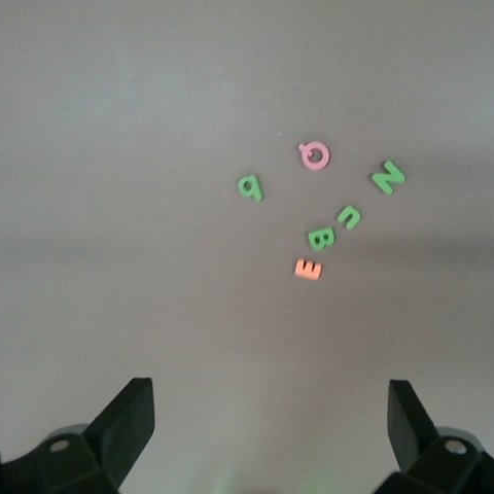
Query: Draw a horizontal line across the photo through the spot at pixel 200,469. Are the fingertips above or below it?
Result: above
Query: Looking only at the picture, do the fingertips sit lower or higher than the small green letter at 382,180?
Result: lower
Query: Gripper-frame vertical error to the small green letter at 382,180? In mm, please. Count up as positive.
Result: 120
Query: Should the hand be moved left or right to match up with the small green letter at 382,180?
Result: right
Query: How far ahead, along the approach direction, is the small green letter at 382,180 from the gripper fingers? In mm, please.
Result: 336
